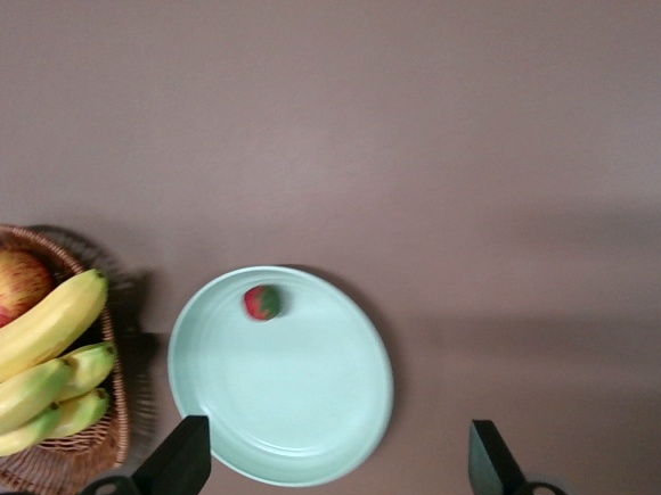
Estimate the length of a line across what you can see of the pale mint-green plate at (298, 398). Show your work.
Real span ≈ 19.9 cm
Edge pixels: (207, 283), (356, 467)
Span in the image = √((356 − 207)² + (467 − 283)²) = 237 px
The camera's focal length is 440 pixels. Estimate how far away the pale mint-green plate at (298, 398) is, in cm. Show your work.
Depth = focal length × real span ÷ span in the image = 440 × 19.9 ÷ 237 = 36.9 cm
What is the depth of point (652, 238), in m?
0.319
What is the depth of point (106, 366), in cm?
36.8
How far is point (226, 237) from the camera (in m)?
0.385
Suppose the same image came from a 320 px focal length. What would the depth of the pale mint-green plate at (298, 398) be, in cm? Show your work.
Depth = focal length × real span ÷ span in the image = 320 × 19.9 ÷ 237 = 26.9 cm
